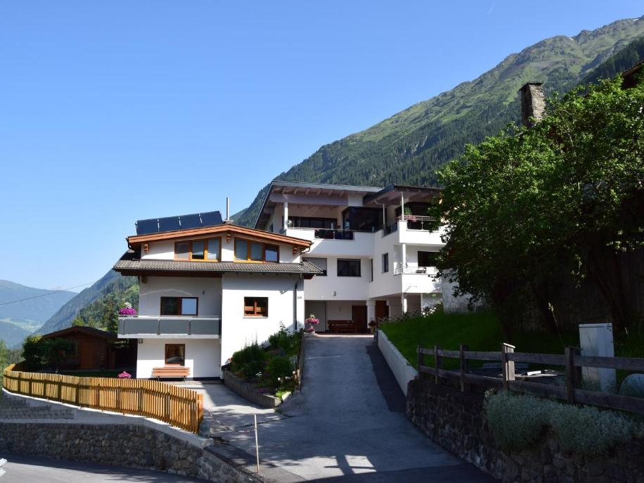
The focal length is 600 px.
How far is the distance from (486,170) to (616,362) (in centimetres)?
878

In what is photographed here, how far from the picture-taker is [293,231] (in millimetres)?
38280

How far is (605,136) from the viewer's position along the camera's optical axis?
43.0 feet

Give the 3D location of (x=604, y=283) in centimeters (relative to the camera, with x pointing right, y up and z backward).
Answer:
(686, -103, -1445)

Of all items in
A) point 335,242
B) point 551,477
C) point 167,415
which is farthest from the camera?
point 335,242

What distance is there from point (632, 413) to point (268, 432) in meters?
10.4

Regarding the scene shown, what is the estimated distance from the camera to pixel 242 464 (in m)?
12.9

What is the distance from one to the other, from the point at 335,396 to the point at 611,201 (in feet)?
36.9

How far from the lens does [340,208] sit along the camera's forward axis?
4182cm

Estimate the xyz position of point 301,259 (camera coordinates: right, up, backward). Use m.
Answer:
(-1.11, -1.00, -32.63)

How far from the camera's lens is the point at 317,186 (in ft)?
129

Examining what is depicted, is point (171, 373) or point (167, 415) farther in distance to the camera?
point (171, 373)

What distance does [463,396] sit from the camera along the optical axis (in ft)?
43.1

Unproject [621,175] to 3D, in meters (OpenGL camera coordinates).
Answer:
(6.42, 1.42, -12.70)

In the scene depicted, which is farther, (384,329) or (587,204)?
(384,329)

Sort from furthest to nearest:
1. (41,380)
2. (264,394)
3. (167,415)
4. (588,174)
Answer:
(41,380) → (264,394) → (167,415) → (588,174)

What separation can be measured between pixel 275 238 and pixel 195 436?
55.2ft

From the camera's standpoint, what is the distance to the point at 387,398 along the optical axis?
2004 centimetres

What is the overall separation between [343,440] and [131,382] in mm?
8108

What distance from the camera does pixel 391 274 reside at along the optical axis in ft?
117

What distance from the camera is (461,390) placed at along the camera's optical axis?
13460 mm

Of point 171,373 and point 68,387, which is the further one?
point 171,373

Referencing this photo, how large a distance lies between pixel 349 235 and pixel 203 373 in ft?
46.4
